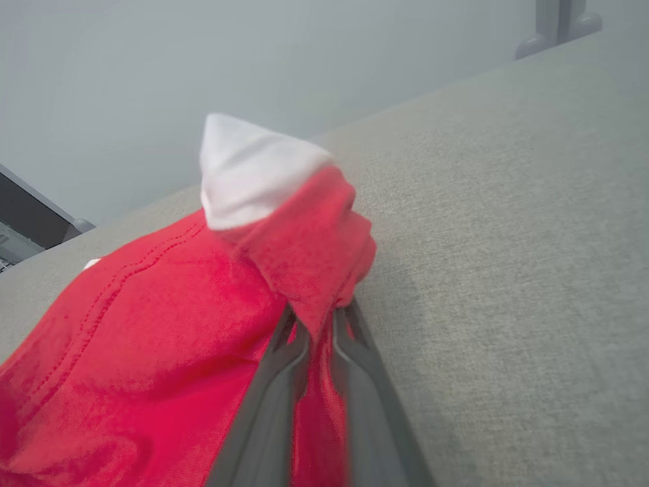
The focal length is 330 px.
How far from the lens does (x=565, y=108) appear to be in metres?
0.180

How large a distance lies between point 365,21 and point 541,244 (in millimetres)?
446

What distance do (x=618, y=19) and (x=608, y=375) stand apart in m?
0.568

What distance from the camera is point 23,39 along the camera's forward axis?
482mm

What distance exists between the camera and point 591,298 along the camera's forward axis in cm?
11.1

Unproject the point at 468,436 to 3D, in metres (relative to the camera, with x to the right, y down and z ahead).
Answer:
(0.044, 0.060, 0.099)

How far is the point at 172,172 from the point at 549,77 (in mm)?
625

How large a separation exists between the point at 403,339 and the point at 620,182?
4.27 inches

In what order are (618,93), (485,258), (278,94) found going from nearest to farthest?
(485,258), (618,93), (278,94)

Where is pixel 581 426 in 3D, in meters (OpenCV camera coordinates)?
(0.073, 0.052, 0.090)

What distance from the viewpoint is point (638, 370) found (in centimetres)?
9.3

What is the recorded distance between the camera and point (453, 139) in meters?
0.200

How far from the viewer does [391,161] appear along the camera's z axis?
21.0 cm

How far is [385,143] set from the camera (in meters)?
0.229

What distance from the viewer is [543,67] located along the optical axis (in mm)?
216

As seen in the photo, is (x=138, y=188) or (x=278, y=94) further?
(x=138, y=188)

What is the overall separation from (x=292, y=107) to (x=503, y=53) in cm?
31.3

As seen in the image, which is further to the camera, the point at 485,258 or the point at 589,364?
the point at 485,258

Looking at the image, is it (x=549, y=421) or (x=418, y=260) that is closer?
(x=549, y=421)

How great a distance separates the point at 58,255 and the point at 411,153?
15.25 inches

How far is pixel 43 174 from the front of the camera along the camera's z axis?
2.193 ft

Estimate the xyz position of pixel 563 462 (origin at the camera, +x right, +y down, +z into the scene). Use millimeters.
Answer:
(66, 60, 86)

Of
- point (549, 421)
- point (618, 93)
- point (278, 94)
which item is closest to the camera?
point (549, 421)
